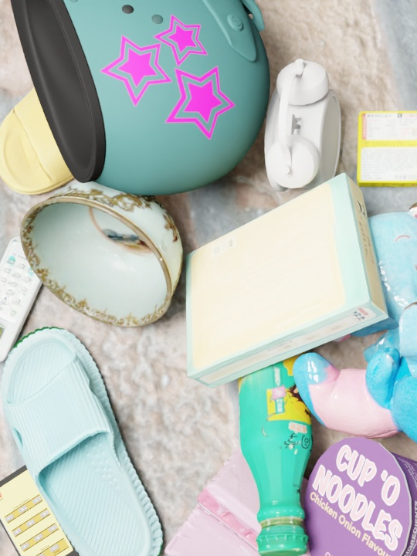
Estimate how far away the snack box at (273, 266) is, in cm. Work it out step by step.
Endpoints: (186, 321), (373, 246)
True size ≈ 18.8 cm
Size in the image = √((373 − 186)² + (321 − 246)²) = 201 px
Focal length ≈ 710 px
Distance from the camera = focal length × true size ÷ size in the image = 710 × 18.8 ÷ 201 = 66.4 cm
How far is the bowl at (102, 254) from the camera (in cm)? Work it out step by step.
Endpoints: (24, 254), (184, 254)
True size ≈ 16.0 cm
Size in the image = 184 − 24 = 160 px
Distance from the camera = focal length × true size ÷ size in the image = 710 × 16.0 ÷ 160 = 71.0 cm
